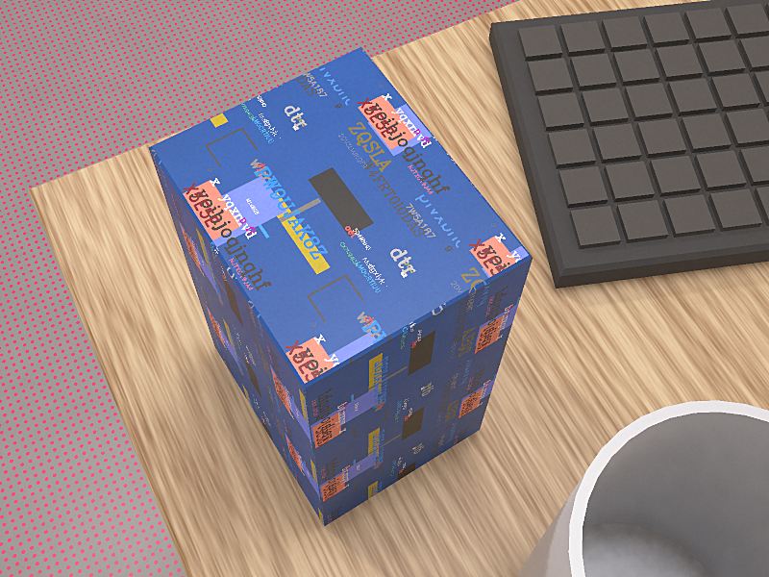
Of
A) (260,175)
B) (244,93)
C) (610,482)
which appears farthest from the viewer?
(244,93)

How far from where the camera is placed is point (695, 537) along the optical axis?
1.027 ft

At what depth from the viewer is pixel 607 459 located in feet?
0.75

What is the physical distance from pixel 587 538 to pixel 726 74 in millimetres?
211

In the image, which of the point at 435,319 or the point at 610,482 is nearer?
the point at 435,319

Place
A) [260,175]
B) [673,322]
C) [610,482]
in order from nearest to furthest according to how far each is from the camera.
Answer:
[260,175]
[610,482]
[673,322]

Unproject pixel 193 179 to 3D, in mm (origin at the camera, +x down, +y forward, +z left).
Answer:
(-28, 245, 49)

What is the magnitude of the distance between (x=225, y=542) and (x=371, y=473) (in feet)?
0.20

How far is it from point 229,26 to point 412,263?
1.30m

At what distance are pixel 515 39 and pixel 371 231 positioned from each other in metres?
0.21

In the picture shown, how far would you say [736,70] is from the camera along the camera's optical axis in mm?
410

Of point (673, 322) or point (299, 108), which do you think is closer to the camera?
point (299, 108)

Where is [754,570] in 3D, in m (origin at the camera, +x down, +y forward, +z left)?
(0.086, 0.291, -0.112)

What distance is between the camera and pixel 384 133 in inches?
9.98

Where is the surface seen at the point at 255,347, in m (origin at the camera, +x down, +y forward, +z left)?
(0.016, 0.259, 0.035)

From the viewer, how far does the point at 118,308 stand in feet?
1.21

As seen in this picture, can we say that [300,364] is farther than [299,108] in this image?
No

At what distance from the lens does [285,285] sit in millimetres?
231

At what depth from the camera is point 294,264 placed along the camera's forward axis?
23.4 cm

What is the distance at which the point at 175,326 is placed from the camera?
366 mm

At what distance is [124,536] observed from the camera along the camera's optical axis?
108.9 cm

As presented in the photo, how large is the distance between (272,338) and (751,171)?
0.796 ft

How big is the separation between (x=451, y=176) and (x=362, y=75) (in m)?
0.04
